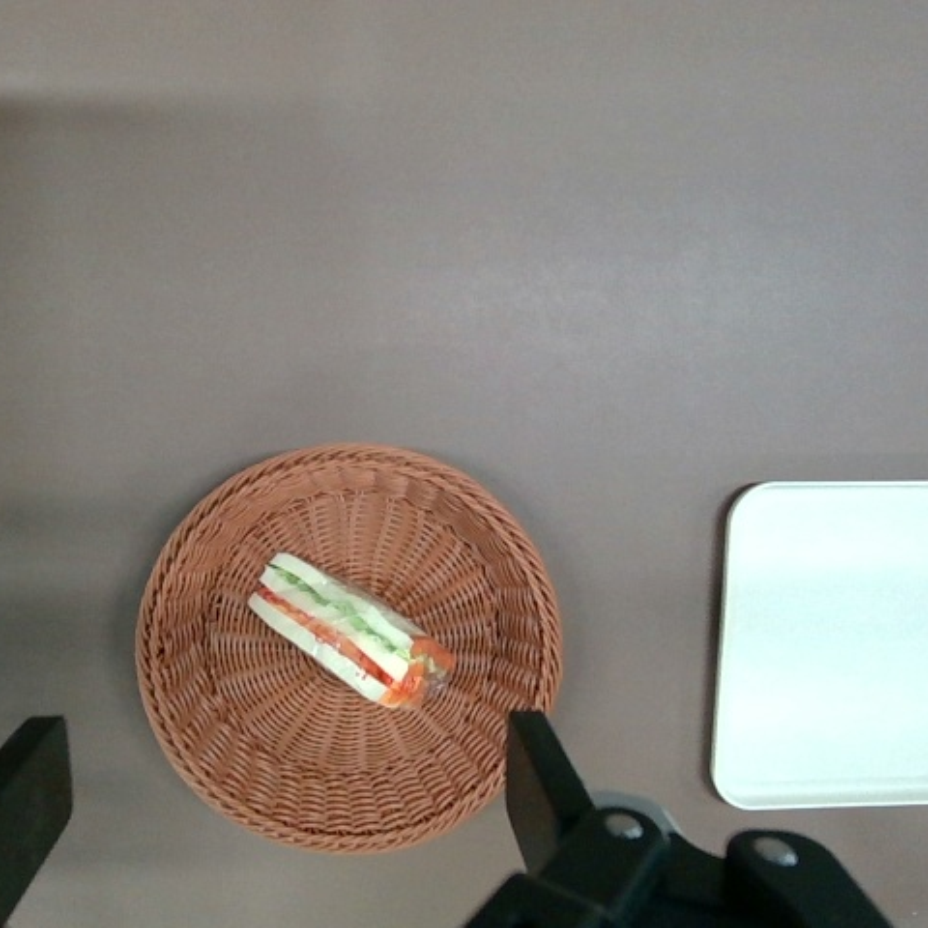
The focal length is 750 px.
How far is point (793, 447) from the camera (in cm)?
57.0
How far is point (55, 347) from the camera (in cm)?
53.4
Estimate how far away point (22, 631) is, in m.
0.558
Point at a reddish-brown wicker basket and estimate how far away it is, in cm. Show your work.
Pixel: (310, 764)
Edge pixels: (240, 823), (450, 468)
Size in the image = sqrt((450 - 240)^2 + (823 - 468)^2) = 412 px
Physical size: about 28.8 cm
Depth = focal length * physical size / size in the image = 750 * 28.8 / 412 = 52.4 cm
